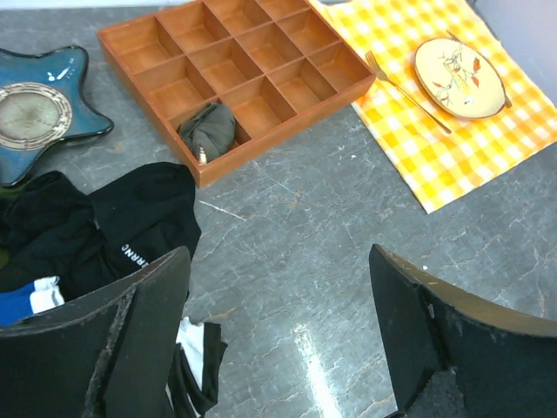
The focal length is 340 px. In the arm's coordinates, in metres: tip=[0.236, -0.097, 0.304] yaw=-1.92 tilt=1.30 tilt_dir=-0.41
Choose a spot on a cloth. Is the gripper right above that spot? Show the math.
Cloth: pixel (211, 128)
Where the gripper would land: (228, 321)
Offset right in the image ~ -0.040 m
Offset up in the image ~ 0.240 m
Image right, in the arm's axes = (cos(yaw), sin(yaw)) = (cos(-1.92), sin(-1.92)) = (-0.342, -0.940)
Image up, in the arm's axes = (-sin(yaw), cos(yaw)) = (0.940, -0.342)
Move = offset right * image right + offset up * image up = -0.040 * (-0.342, -0.940) + 0.240 * (0.940, -0.342) = (0.239, -0.044) m
Target = tip + move = (0.236, -0.097) + (0.239, -0.044) = (0.475, -0.141) m
Length of the move = sqrt(0.239**2 + (-0.044)**2) = 0.243 m
Lined up (within 0.02 m)? 0.243 >= 0.02, so no
